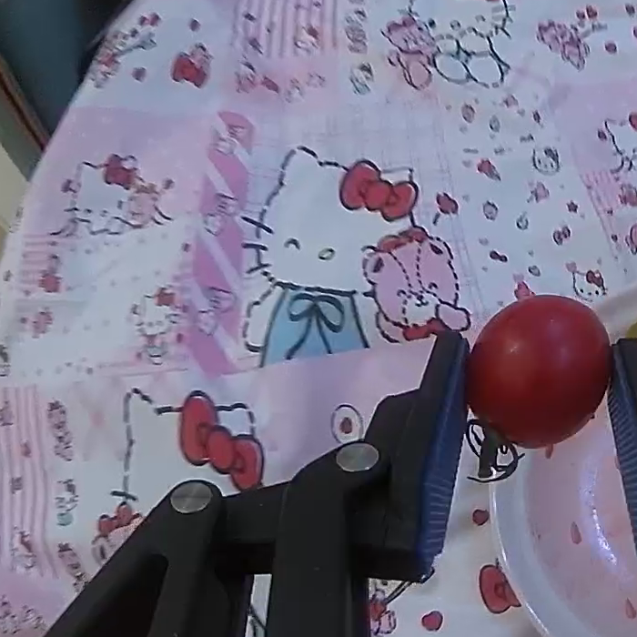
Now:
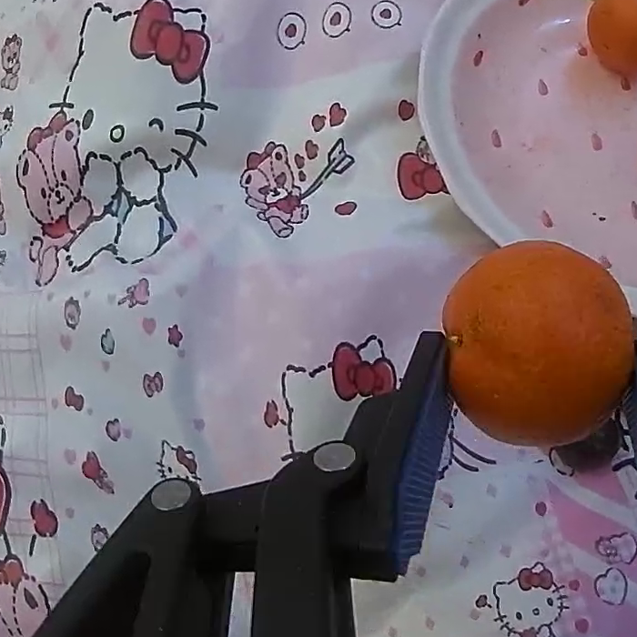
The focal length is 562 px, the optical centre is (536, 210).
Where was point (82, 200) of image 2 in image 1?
hidden
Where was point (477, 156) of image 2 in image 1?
[557, 566]
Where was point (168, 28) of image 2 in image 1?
[217, 433]
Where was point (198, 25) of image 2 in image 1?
[247, 427]
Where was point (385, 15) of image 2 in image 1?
hidden
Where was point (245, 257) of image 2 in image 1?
out of view
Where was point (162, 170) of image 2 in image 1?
hidden
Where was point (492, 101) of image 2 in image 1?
[569, 492]
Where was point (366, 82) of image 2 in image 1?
hidden
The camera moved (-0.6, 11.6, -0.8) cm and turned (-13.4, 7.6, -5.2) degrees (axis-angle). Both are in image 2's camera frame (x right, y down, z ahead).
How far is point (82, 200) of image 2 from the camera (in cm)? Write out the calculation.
In image 1: hidden, so can't triangulate
Estimated depth ≈ 18.1 cm
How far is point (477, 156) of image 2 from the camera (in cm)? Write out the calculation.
In image 1: (557, 566)
Lens distortion: too large to triangulate
Estimated depth ≈ 23.0 cm
